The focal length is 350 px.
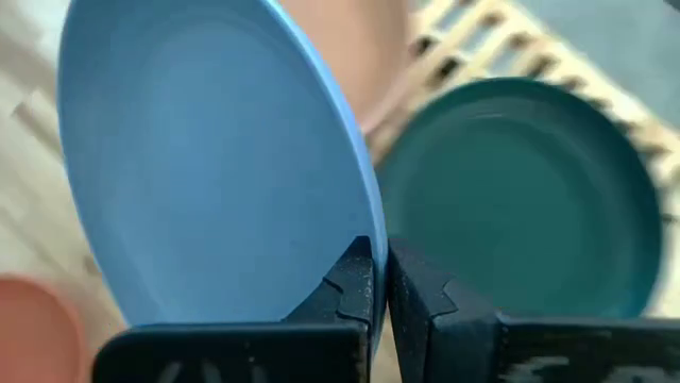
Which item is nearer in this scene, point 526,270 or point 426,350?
point 426,350

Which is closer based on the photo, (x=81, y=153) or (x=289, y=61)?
(x=289, y=61)

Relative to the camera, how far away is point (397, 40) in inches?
9.45

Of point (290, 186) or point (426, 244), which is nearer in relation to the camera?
point (290, 186)

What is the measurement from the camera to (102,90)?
0.516ft

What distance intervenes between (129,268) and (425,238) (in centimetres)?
17.9

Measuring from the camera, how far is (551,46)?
0.275 meters

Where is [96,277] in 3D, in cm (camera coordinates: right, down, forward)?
(-30.7, 10.3, 41.8)

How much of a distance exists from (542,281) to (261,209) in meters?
0.207

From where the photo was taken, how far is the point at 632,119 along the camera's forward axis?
26.7cm

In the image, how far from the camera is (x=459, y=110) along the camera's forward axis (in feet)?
0.797

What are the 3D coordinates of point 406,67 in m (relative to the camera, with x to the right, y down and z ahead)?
(0.040, -0.083, 0.228)

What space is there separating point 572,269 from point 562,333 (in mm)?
253

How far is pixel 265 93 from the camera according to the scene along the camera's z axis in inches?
4.96

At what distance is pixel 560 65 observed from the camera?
273 mm

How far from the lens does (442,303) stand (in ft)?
0.210

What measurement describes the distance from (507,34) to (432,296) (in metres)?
0.279

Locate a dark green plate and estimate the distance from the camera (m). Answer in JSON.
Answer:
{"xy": [521, 202], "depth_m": 0.248}
